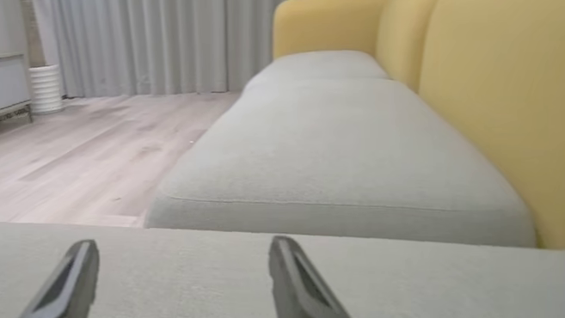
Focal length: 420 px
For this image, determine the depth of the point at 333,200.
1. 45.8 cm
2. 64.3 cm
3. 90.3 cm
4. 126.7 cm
2
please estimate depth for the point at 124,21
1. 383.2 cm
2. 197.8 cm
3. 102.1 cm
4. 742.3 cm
1
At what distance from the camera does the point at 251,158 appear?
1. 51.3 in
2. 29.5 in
2
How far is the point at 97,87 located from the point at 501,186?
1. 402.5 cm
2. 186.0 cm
1
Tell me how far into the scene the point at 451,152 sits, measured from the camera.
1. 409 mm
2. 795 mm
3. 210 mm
2
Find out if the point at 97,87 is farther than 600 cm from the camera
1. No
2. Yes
1
